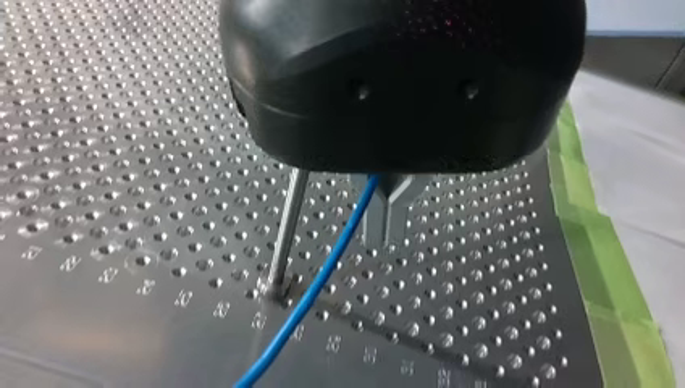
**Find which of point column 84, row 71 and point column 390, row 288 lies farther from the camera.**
Point column 84, row 71.

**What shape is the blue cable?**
It is long and thin with a gentle curve.

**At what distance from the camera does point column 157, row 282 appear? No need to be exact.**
255 millimeters.

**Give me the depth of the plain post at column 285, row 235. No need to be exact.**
243 millimeters.

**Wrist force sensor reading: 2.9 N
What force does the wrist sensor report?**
2.9 N

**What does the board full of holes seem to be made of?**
It seems to be made of metal.

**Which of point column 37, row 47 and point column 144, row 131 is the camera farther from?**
Point column 37, row 47.

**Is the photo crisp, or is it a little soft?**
It is a little soft, with fine details slightly blurred.

